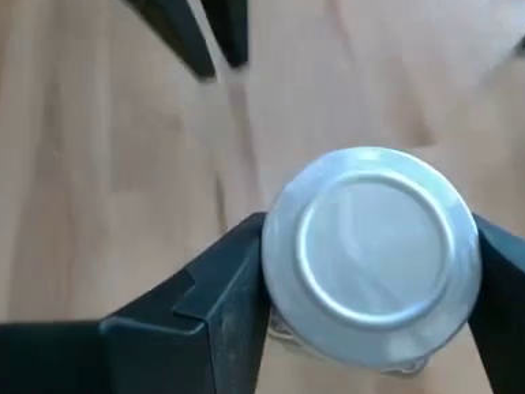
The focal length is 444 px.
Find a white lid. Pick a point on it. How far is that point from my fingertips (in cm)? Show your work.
Where the fingertips would meet: pixel (365, 232), depth: about 10.9 cm
White lid: pixel (370, 254), depth: about 8.2 cm
Forward = object depth - fingertip depth = 8.2 - 10.9 = -2.7 cm
Right of the fingertips: about -0.2 cm
Down from the fingertips: about -0.1 cm
Straight-line distance = sqrt(forward^2 + right^2 + down^2) = sqrt((-2.7)^2 + (-0.2)^2 + (-0.1)^2) = 2.7 cm
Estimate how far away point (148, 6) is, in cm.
15.0
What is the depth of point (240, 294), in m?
0.07
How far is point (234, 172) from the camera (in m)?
0.28
